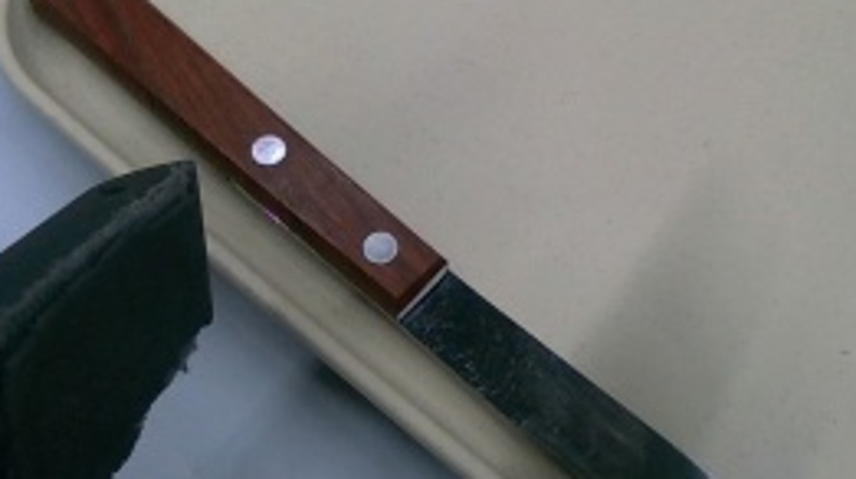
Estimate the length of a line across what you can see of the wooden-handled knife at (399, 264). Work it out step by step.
Actual span ≈ 1.3 cm
Edges: (371, 298), (420, 241)
Span in the image = √((420 − 371)² + (298 − 241)²) = 75 px
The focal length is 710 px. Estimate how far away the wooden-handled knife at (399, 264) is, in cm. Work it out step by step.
Distance = focal length × actual span ÷ span in the image = 710 × 1.3 ÷ 75 = 12.3 cm
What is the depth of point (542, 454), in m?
0.117
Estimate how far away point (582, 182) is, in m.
0.147
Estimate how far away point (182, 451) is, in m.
0.113
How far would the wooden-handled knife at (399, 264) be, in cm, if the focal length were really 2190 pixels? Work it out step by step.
Distance = focal length × actual span ÷ span in the image = 2190 × 1.3 ÷ 75 = 38.0 cm
